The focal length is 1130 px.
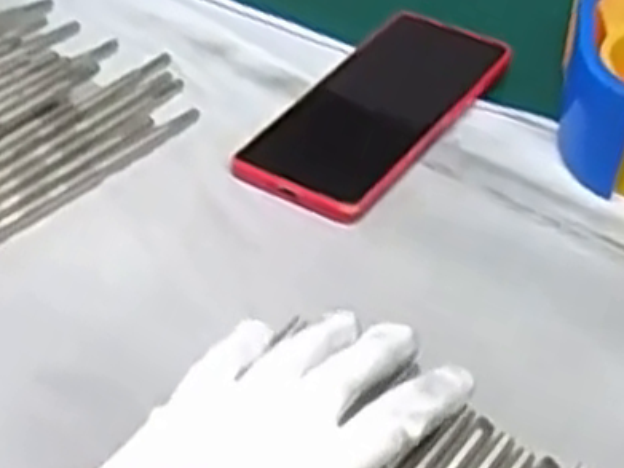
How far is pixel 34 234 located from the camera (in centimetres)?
53.6

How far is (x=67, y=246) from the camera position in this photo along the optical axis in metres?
0.53

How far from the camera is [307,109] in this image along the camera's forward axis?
58.9cm

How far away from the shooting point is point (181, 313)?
494 millimetres

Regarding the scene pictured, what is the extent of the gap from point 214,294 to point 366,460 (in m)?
0.13

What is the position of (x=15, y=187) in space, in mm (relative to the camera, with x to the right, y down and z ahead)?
(-144, -22, 557)

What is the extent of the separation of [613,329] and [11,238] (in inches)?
10.88

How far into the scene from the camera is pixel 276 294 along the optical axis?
0.50m

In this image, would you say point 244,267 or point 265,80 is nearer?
point 244,267

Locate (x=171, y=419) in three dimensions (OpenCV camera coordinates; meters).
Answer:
(-0.052, 0.068, 0.420)

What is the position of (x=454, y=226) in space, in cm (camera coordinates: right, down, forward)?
(6.7, -0.4, 53.0)

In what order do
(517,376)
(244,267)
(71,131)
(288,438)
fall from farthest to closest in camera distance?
(71,131) > (244,267) > (517,376) > (288,438)

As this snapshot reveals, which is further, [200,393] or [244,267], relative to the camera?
[244,267]

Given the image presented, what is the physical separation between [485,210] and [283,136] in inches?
4.38

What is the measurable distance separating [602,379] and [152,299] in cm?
19.6

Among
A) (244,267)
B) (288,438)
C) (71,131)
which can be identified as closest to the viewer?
(288,438)

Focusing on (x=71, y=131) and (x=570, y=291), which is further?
(x=71, y=131)

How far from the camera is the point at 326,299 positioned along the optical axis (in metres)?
0.50

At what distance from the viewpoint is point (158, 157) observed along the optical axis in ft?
1.89

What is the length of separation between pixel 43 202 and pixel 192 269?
92mm

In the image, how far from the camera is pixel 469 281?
50.3 centimetres

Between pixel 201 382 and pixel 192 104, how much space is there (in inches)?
8.38

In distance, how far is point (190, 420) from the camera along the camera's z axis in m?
0.42
